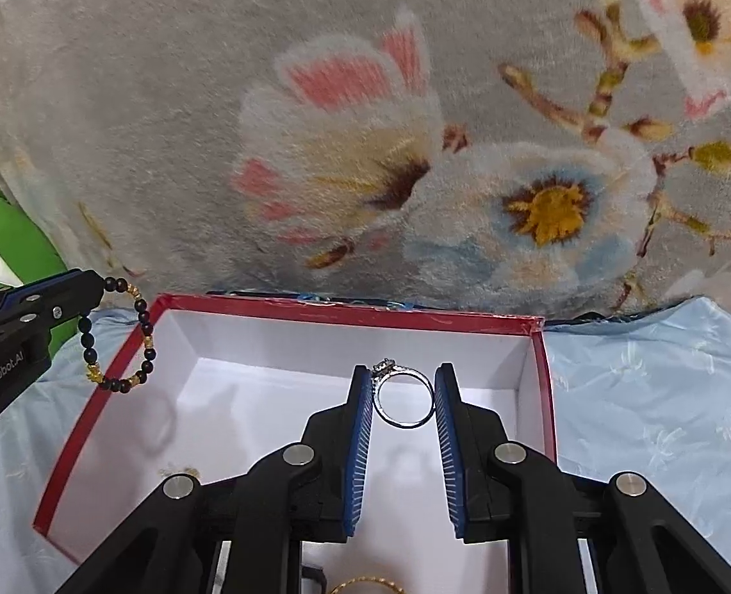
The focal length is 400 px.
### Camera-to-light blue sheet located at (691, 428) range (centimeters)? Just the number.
25

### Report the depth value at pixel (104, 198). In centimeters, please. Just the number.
36

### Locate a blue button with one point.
not visible

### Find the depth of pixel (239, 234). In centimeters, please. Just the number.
37

